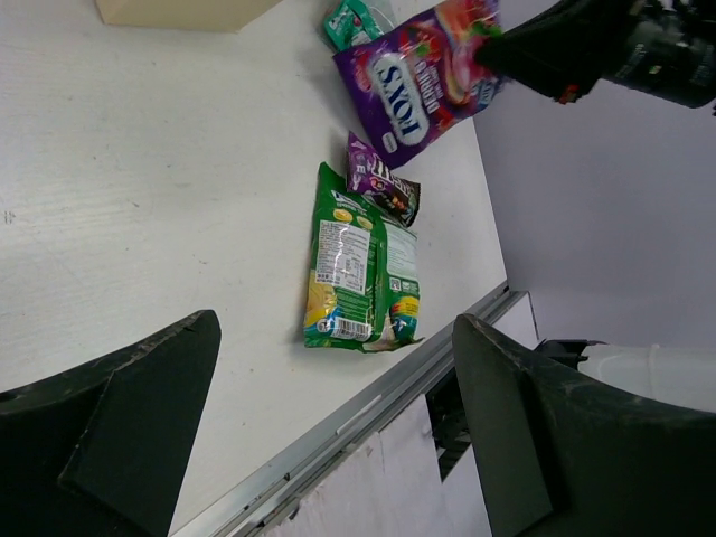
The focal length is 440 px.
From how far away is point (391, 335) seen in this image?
1.273ft

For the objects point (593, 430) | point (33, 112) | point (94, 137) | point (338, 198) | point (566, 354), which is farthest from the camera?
point (566, 354)

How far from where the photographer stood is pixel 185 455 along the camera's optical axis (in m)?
0.121

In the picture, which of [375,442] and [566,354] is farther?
[566,354]

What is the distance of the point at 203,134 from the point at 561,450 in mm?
308

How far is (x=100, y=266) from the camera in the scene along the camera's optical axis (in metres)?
0.251

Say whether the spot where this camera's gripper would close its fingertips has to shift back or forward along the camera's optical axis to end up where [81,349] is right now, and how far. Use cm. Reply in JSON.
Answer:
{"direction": "forward", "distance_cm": 9.0}

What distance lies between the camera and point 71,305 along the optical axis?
238 millimetres

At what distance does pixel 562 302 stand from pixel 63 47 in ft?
2.498

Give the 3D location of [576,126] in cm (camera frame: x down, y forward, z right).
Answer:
(-22.6, 67.4, 35.2)

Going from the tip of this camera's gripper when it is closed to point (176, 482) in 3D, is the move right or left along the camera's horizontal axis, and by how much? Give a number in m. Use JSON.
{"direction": "left", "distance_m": 0.041}

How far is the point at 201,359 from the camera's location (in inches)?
5.30

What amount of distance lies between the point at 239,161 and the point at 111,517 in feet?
0.945

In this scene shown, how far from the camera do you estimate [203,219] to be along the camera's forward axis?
1.008 ft

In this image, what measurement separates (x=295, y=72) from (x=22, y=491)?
1.302ft

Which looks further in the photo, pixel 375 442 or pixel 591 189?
pixel 591 189

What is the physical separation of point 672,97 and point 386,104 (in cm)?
25.0

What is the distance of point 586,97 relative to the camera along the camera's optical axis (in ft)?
2.146

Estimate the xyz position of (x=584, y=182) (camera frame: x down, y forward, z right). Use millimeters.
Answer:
(-142, 688, 371)

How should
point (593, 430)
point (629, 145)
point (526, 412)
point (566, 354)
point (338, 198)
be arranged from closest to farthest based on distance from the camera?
1. point (593, 430)
2. point (526, 412)
3. point (338, 198)
4. point (566, 354)
5. point (629, 145)

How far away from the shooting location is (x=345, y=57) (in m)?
0.395

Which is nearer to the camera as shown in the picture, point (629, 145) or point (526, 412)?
point (526, 412)

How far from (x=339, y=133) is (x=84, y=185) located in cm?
25.0

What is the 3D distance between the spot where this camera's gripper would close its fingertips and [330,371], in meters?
0.248

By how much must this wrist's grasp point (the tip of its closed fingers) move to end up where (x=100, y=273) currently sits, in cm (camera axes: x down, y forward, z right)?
(-1.6, 10.1, -13.8)

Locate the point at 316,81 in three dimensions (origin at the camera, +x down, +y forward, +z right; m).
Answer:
(-0.183, 0.417, -0.032)

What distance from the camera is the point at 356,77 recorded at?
0.406 m
